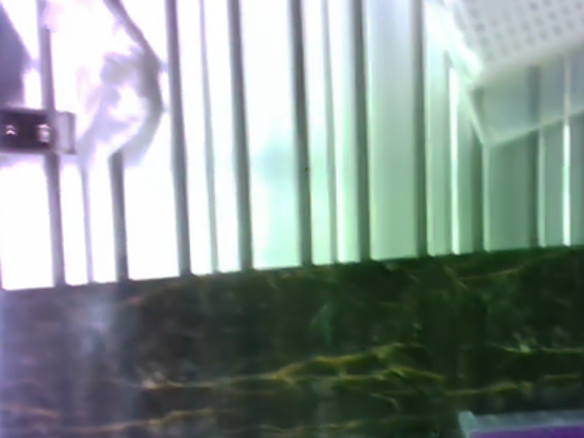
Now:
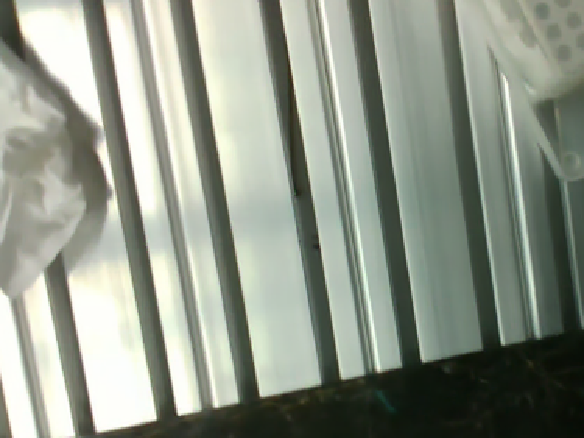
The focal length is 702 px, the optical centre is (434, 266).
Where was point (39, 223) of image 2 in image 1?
[113, 121]
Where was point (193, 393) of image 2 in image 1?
[207, 261]
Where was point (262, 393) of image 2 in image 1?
[256, 266]
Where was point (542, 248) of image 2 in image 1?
[465, 191]
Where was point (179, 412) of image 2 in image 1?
[194, 272]
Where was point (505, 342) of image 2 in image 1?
[432, 253]
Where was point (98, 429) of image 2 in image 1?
[133, 278]
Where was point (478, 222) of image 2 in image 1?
[423, 167]
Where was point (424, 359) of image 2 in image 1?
[374, 257]
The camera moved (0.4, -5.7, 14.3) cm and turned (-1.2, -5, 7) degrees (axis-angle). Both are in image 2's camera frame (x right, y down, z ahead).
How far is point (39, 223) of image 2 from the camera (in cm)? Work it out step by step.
Match in image 1: (113, 121)
Lens distortion: small
Without the rotation = (113, 121) rotated by (1.2, 5, -7) degrees = (168, 146)
Shift in x = 168 - 39 = 129 px
Pixels from centre = 168 - 434 = -266 px
Depth = (focal length × move right - pixels from centre × move ahead) / shift = (702 × 0.4 - (-266) × 14.3) / 129 = (280.8 - (-3803.8)) / 129 = 4084.6 / 129 = 31.7 cm
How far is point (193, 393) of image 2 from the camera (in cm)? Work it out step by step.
Match in image 1: (207, 261)
Lens distortion: small
Without the rotation = (207, 261) rotated by (1.2, 5, -7) degrees = (273, 270)
Shift in y = 270 - 393 = -123 px
Pixels from centre = 270 - 266 = 4 px
Depth = (focal length × move down - pixels from centre × move ahead) / shift = (702 × (-5.7) - 4 × 14.3) / (-123) = (-4001.4 - 57.2) / (-123) = -4058.6 / (-123) = 33.0 cm
